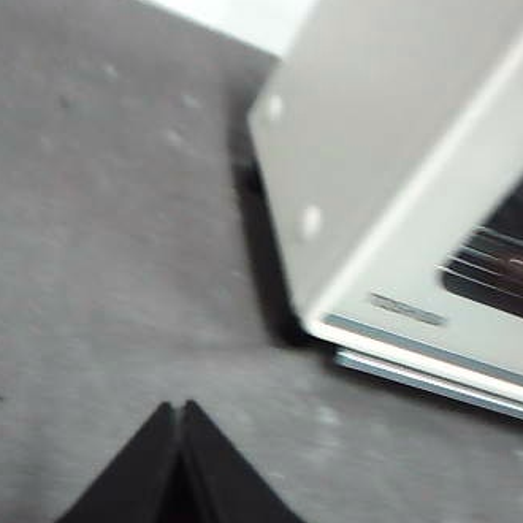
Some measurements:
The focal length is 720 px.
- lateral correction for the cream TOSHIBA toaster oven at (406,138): Right
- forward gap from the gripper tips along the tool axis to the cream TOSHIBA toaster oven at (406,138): 0.180 m
